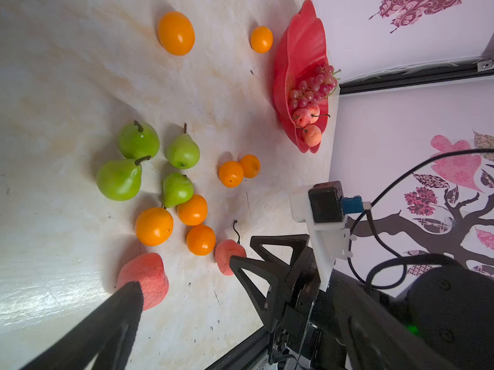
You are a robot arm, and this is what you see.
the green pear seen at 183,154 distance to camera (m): 0.20
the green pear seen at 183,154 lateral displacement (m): 0.05 left
